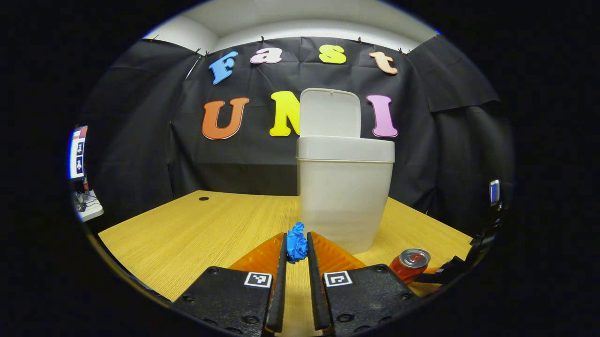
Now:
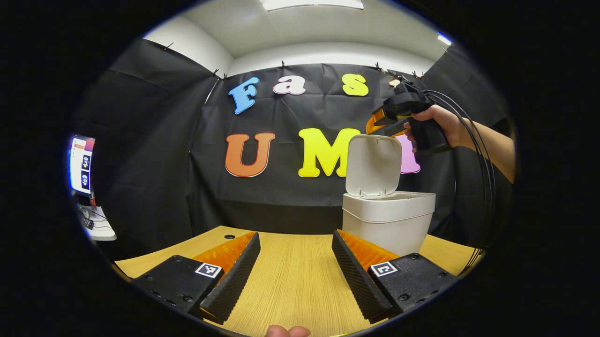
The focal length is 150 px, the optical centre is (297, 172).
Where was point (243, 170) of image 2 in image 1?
[218, 132]
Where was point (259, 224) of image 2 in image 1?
[233, 184]
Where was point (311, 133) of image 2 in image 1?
[283, 95]
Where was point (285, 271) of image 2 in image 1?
[245, 224]
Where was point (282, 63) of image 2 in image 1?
[261, 38]
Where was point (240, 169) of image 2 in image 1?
[215, 132]
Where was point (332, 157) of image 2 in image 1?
hidden
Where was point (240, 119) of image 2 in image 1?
[217, 88]
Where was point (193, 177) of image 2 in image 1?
[174, 146]
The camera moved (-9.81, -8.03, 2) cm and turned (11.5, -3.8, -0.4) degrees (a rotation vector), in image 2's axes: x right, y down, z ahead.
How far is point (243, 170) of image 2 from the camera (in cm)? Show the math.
In image 1: (218, 132)
Lens distortion: too large to triangulate
Estimated depth ≈ 77.5 cm
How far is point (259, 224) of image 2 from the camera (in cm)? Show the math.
In image 1: (233, 184)
Lens distortion: too large to triangulate
Estimated depth ≈ 71.6 cm
